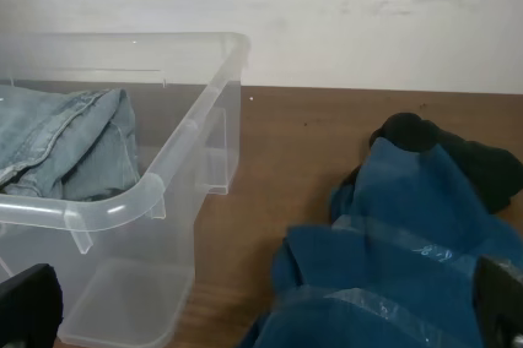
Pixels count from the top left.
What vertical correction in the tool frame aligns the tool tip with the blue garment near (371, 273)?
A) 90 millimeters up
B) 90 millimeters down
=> B)
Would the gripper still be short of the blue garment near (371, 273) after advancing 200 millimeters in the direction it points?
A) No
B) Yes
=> A)
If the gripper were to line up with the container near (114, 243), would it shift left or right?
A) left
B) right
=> A)
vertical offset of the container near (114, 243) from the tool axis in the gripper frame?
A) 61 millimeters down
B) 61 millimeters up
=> A)
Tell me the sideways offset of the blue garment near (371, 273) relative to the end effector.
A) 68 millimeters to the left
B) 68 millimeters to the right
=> B)
